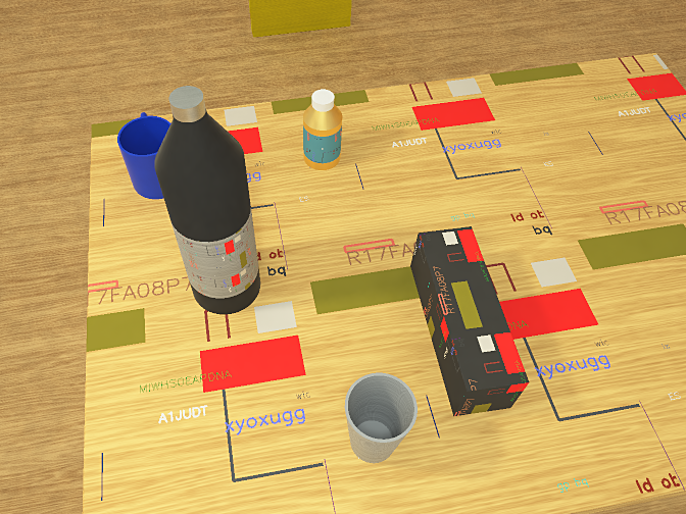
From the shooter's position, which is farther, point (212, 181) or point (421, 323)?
point (421, 323)

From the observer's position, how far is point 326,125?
843 millimetres

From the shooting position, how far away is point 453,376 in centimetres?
68.6

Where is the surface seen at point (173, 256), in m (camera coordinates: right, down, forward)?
(-0.226, -0.001, 0.814)

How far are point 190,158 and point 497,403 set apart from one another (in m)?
0.421

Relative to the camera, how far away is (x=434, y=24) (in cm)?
251.8

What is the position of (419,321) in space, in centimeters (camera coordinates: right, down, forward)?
(9.4, 8.0, 77.4)

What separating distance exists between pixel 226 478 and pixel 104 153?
0.525 m

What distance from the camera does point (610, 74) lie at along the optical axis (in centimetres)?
105.5

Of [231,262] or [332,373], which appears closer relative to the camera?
[231,262]

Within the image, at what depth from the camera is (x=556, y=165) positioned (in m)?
0.933

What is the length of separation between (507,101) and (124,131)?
1.952 feet

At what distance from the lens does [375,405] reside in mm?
668

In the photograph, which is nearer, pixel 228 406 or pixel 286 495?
pixel 286 495

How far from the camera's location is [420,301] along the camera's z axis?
791mm

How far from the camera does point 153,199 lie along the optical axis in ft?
2.846

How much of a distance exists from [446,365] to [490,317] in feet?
0.241
